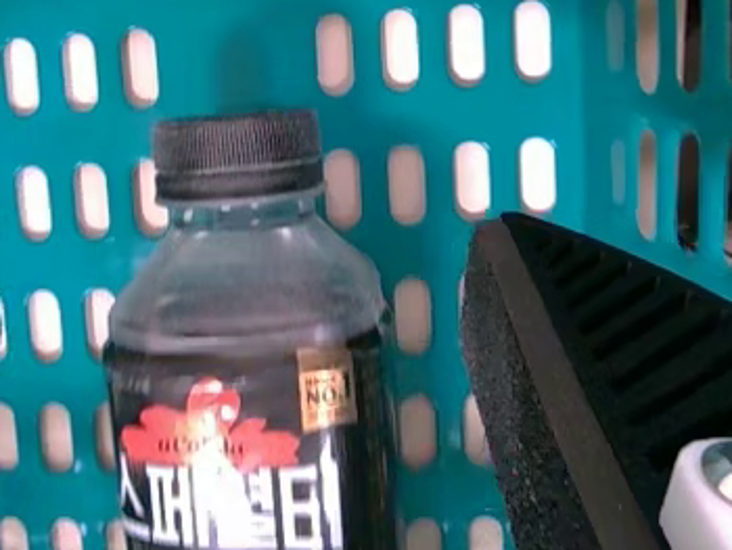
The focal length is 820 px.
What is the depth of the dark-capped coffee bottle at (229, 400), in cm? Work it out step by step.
Actual size: about 5.9 cm
Opposite edges: (110, 408), (384, 391)
Size in pixels = sqrt((384 - 110)^2 + (408 - 391)^2) = 275 px
Distance = focal length * actual size / size in pixels = 820 * 5.9 / 275 = 17.6 cm
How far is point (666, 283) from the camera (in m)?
0.099
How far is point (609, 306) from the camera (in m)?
0.097
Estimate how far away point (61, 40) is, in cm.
23.4
